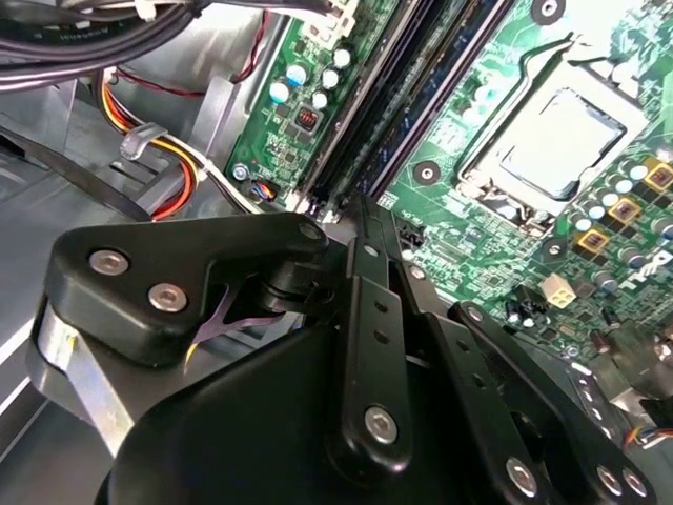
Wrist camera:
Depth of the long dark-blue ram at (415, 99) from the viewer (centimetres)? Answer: It's roughly 16.5 centimetres from the lens.
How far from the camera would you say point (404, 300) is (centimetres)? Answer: Somewhere near 11.9 centimetres.
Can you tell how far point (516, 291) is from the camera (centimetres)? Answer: 21.5 centimetres.
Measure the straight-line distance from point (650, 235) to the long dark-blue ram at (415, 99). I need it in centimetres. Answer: Close to 13.1 centimetres.
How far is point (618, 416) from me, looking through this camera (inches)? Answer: Close to 8.5 inches.
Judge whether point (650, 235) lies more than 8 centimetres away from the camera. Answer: yes
